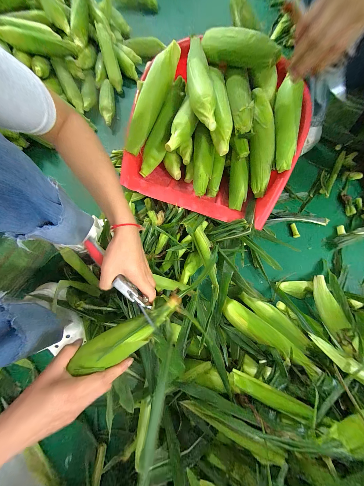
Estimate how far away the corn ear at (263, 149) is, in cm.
40.4
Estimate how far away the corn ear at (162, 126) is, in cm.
42.6
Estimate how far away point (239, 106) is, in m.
0.34
